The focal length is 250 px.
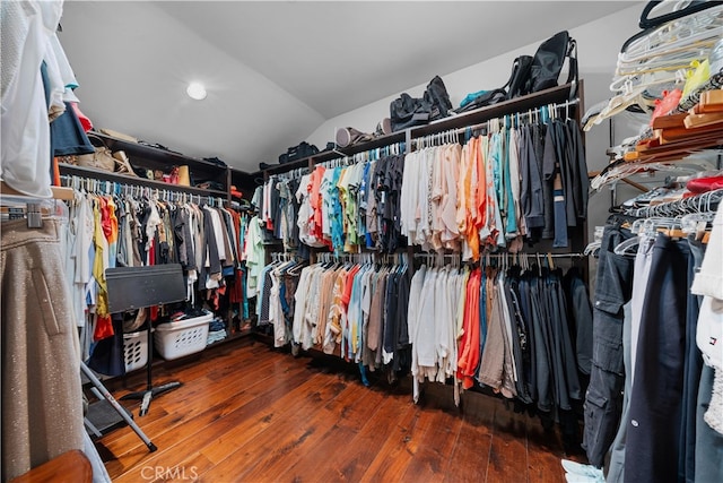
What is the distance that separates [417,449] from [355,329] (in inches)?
32.2

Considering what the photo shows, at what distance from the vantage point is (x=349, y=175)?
203 cm

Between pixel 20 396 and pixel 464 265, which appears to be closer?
pixel 20 396

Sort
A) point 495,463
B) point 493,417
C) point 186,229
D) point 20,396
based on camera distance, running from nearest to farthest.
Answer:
point 20,396, point 495,463, point 493,417, point 186,229

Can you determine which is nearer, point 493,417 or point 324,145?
point 493,417

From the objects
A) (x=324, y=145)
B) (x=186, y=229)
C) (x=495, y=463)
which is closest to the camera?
(x=495, y=463)

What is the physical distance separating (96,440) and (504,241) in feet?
8.70

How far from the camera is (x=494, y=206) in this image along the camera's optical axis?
146 cm

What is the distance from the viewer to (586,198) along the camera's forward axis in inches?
52.9

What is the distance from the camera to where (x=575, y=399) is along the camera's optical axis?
4.41 ft

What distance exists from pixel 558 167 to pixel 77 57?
10.5 ft

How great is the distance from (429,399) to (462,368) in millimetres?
522

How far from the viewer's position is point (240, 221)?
293 centimetres

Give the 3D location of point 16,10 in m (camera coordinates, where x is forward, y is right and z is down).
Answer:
(0.59, -0.82, -0.55)

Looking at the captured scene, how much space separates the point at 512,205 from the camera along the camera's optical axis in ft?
4.68

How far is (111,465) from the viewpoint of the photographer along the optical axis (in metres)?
1.32

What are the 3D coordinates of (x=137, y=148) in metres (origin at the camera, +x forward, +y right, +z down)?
(2.34, -2.10, -0.87)

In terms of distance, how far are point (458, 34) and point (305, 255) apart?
7.13 ft

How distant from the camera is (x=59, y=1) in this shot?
71 centimetres

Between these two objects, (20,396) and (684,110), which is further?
(684,110)

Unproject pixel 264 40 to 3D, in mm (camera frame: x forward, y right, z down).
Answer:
(1877, -727, -1514)

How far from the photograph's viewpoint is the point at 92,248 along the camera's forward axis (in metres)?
1.84

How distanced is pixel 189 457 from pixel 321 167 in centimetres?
216
